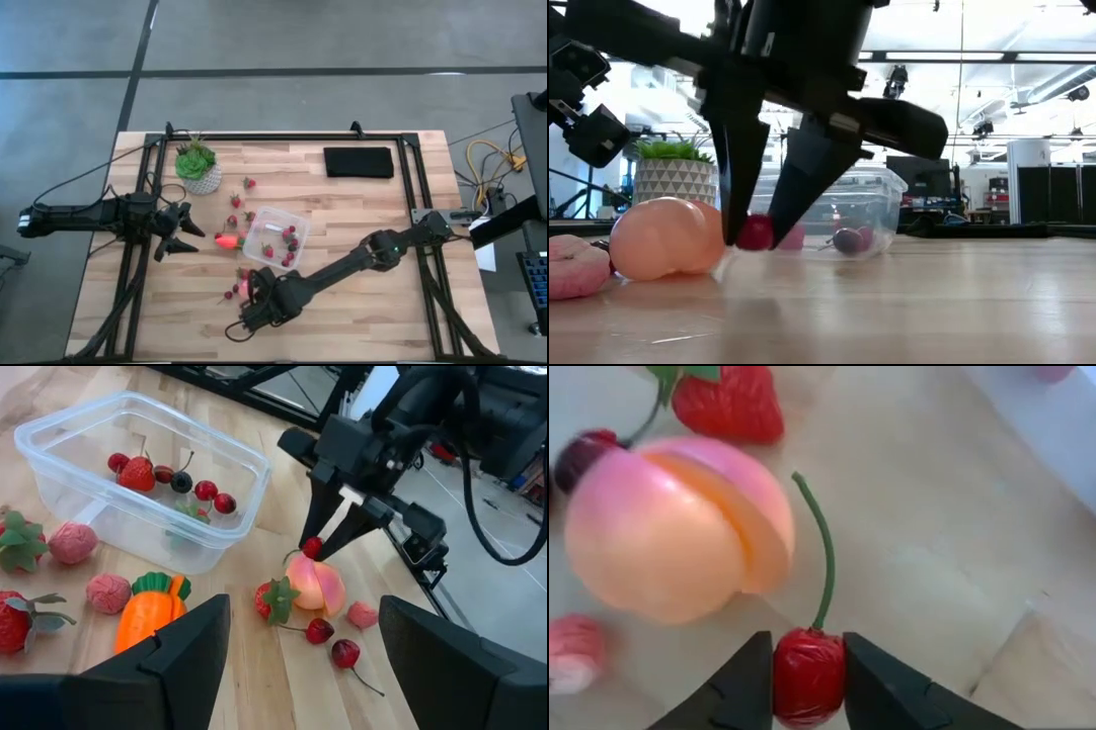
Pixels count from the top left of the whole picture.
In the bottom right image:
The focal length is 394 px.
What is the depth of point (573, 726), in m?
0.139
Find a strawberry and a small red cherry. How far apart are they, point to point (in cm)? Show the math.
Strawberry: pixel (728, 401), depth ≈ 11.1 cm
Small red cherry: pixel (808, 676), depth ≈ 10.1 cm
Gap in the image plane ≈ 7.8 cm
Depth gap = 11.1 − 10.1 = 1.0 cm
Straight-line distance = √(gap in the image plane² + depth gap²) = √(7.8² + 1.0²) = 7.9 cm
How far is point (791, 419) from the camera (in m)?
0.136
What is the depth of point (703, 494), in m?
0.095
